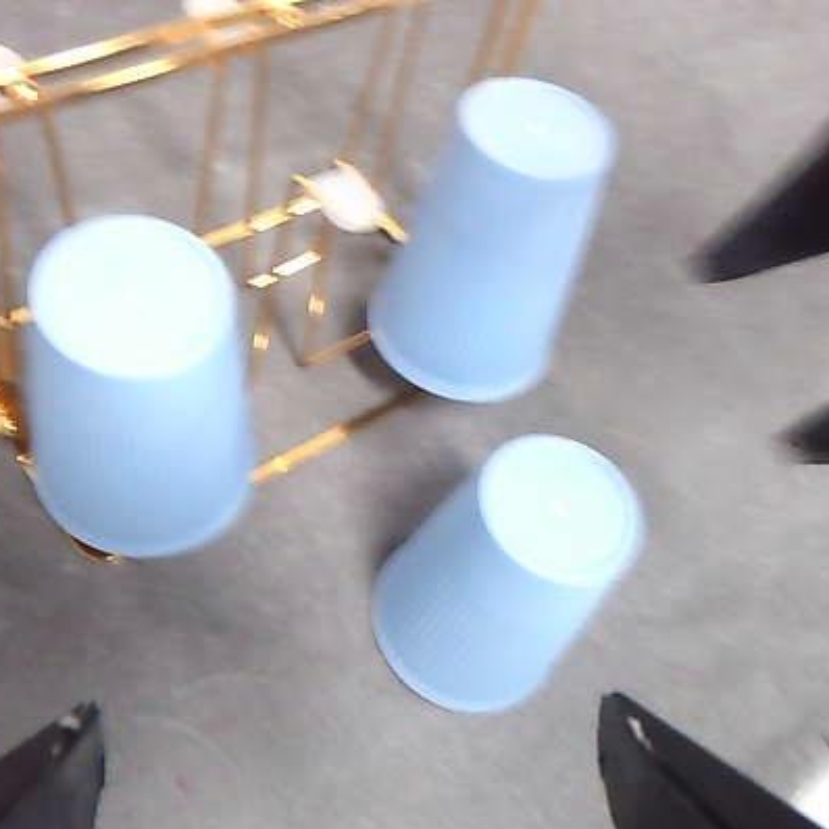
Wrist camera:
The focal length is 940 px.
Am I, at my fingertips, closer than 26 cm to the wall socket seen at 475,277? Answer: not in frame
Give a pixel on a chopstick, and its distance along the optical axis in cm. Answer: chopstick not visible
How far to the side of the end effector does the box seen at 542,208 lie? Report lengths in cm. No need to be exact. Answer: no box in this image
